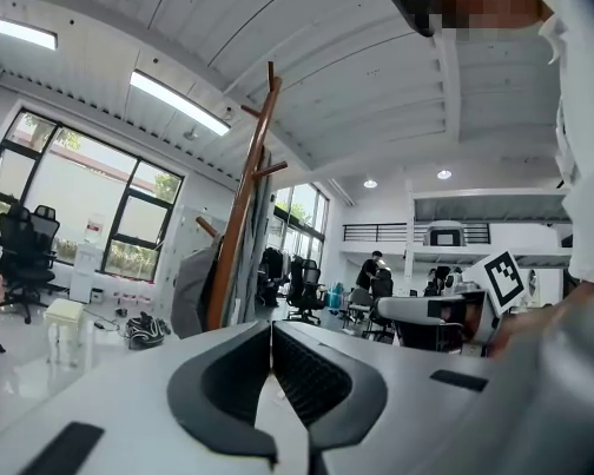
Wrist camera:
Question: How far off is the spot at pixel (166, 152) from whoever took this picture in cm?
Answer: 247 cm

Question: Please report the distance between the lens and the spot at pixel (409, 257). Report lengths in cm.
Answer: 124 cm

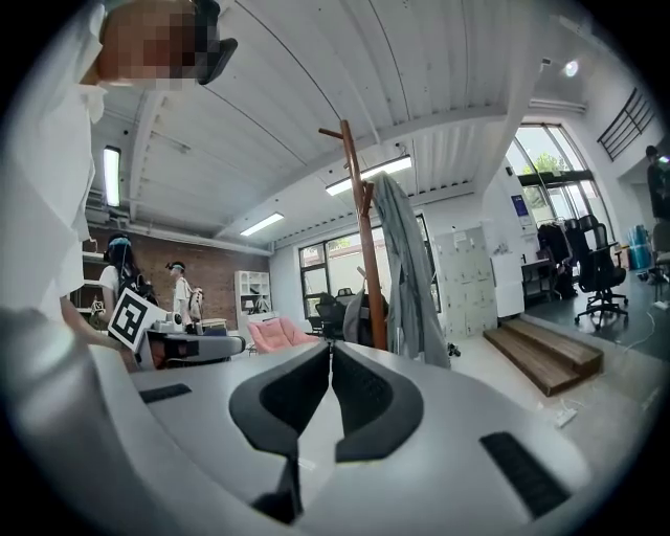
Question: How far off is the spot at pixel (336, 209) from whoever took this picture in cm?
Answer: 347 cm

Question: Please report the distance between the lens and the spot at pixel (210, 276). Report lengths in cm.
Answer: 333 cm

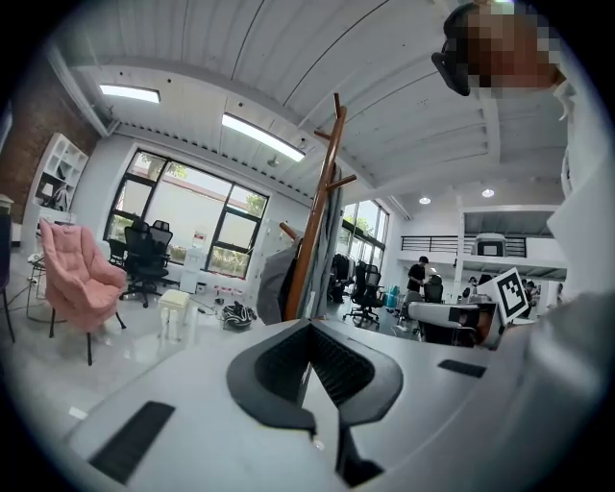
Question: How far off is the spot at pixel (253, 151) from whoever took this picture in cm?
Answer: 241 cm

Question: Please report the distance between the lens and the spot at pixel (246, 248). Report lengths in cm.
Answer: 340 cm

